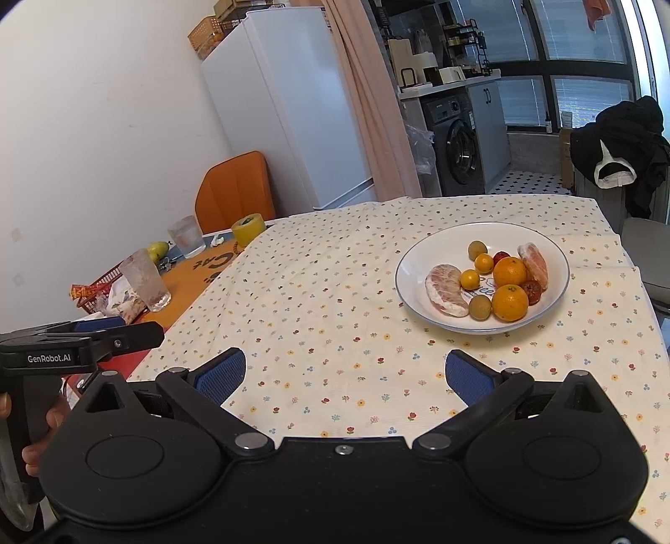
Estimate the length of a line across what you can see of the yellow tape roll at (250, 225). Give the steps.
Real span ≈ 7.9 cm
Edge pixels: (234, 237), (264, 222)
Apparent span = √((264 − 234)² + (237 − 222)²) = 34 px
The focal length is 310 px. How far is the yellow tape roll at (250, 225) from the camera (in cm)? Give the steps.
Distance = focal length × real span / apparent span = 310 × 7.9 / 34 = 72.0 cm
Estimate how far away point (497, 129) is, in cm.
215.8
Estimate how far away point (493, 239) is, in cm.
39.1
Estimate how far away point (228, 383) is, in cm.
10.9
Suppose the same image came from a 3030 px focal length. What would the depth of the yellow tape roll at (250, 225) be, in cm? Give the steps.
Distance = focal length × real span / apparent span = 3030 × 7.9 / 34 = 704.0 cm
